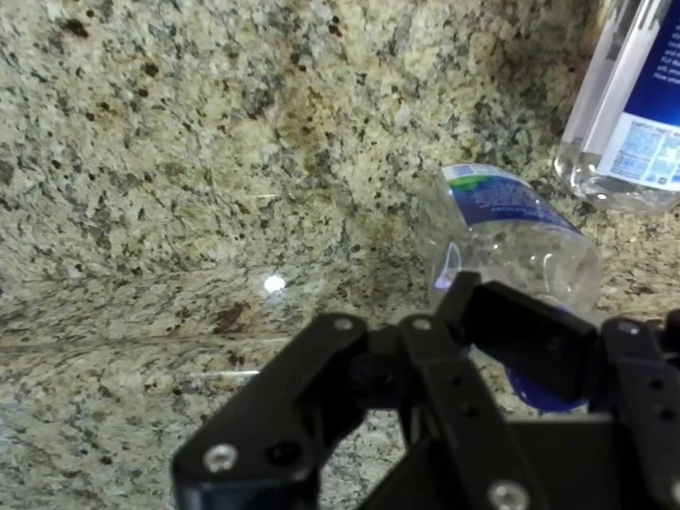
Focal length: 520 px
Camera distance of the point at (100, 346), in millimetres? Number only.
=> 285
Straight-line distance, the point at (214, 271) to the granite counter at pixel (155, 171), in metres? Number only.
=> 0.076
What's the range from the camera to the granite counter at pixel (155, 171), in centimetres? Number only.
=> 33.5
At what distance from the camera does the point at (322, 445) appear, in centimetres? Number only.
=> 10.5
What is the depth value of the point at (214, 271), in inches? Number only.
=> 14.3
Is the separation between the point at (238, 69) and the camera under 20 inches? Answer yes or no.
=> yes
